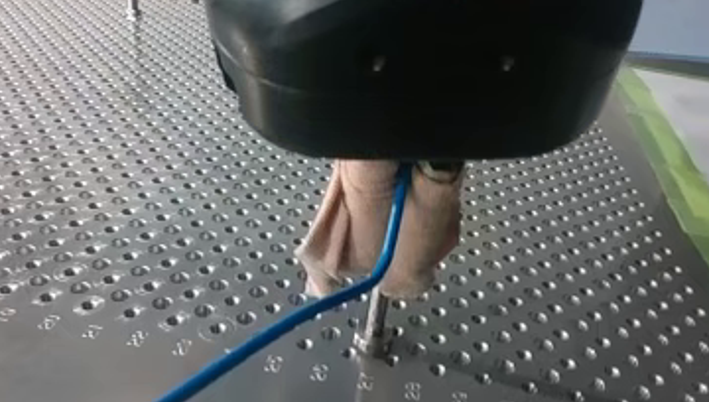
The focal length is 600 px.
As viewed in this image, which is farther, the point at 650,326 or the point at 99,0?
the point at 99,0

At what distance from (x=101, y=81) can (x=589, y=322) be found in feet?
1.408

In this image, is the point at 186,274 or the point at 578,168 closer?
the point at 186,274

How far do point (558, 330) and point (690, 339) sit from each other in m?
0.068

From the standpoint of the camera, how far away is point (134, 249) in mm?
313

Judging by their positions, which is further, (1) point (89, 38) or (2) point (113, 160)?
(1) point (89, 38)

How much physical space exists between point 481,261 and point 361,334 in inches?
3.90

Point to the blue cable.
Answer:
(255, 339)

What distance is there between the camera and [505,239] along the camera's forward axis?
36.6cm

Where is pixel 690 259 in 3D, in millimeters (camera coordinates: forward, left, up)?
(368, -206, -36)

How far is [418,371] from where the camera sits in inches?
10.20

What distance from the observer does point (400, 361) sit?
0.864ft

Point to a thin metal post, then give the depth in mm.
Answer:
(375, 320), 261 mm

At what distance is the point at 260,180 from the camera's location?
39.5cm

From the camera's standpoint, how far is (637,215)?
0.409 metres

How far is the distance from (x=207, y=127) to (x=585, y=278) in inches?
11.36

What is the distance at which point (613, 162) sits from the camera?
0.488 meters

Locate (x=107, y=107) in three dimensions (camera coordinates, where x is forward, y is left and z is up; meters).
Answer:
(0.469, 0.192, 0.073)

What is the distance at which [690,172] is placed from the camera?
19.23 inches
